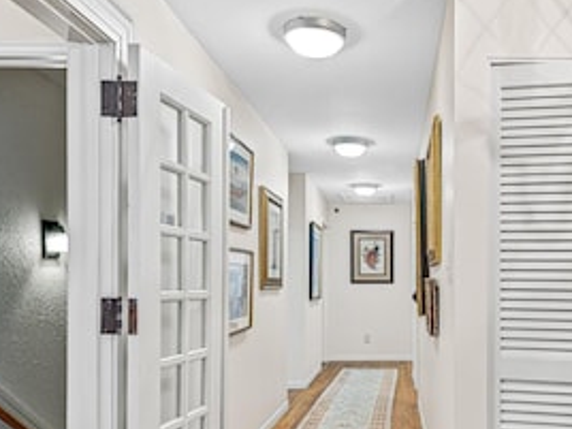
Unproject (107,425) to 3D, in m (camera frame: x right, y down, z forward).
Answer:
(-0.60, 0.74, 2.29)

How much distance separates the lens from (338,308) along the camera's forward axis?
9147 millimetres

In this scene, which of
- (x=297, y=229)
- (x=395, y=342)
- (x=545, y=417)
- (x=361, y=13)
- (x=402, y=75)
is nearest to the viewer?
(x=545, y=417)

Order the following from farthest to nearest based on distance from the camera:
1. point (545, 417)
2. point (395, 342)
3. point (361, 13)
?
point (395, 342)
point (361, 13)
point (545, 417)

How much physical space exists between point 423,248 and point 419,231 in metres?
0.30

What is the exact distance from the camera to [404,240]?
9.03 m

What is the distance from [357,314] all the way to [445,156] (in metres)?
6.64

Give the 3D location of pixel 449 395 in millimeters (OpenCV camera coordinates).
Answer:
(660, 734, 2434)

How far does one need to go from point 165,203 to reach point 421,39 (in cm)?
157

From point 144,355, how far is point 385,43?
78.1 inches

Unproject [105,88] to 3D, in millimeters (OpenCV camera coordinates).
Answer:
(-594, -419, 2451)

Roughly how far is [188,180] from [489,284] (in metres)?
1.31

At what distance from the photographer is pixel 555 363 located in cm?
213

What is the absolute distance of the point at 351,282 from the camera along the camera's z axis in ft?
30.1

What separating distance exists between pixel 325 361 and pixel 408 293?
1536 mm

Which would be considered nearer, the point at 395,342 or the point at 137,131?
the point at 137,131

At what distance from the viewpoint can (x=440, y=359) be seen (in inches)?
115

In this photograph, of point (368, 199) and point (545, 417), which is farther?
point (368, 199)

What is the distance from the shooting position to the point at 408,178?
24.5 ft

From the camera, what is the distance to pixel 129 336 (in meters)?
2.34

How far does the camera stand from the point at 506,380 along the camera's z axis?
220cm

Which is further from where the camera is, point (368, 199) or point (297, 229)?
point (368, 199)

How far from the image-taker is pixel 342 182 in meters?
7.87
